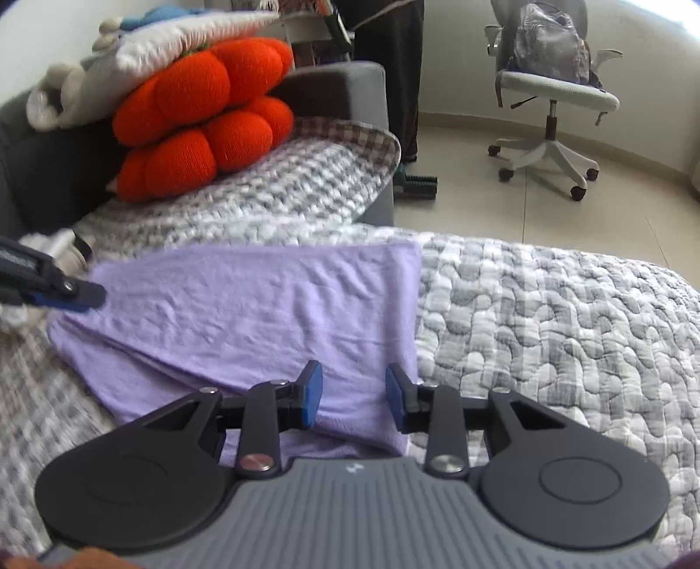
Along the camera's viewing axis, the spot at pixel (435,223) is 1.003 m out.
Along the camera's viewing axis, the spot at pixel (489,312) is 0.197 m out.
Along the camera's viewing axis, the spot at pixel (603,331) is 0.166 m out.
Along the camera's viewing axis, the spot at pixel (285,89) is 0.576 m out.
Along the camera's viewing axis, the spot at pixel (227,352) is 0.194 m out.
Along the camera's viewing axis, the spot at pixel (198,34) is 0.391 m out.
